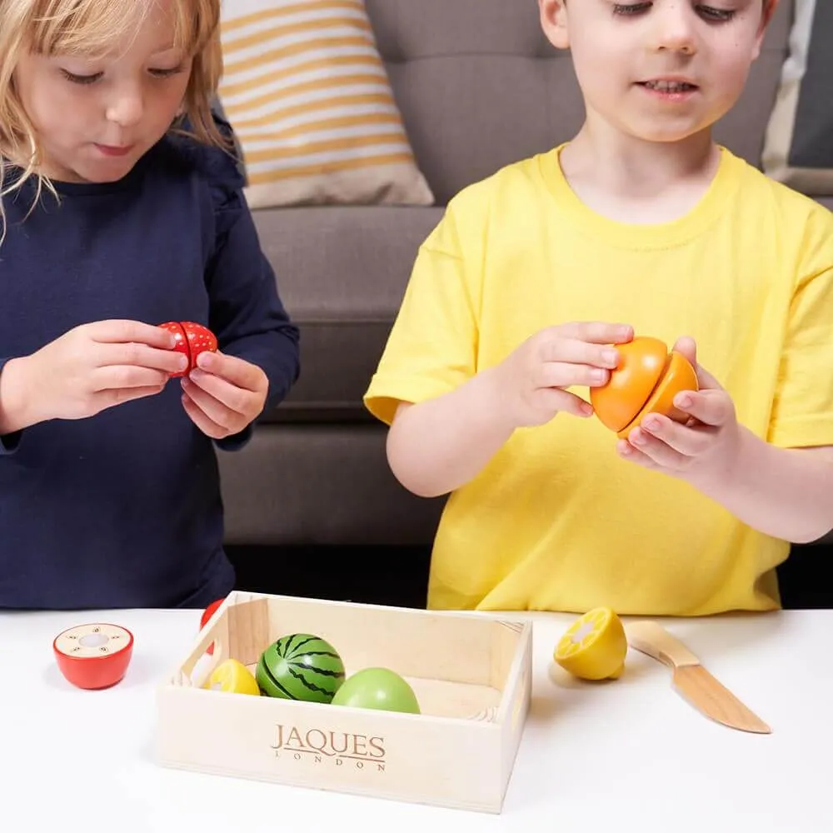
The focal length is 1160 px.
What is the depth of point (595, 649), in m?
0.812
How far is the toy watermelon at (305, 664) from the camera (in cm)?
74.8
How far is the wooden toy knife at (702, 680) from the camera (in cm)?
81.2
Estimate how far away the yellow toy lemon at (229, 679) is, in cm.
73.0
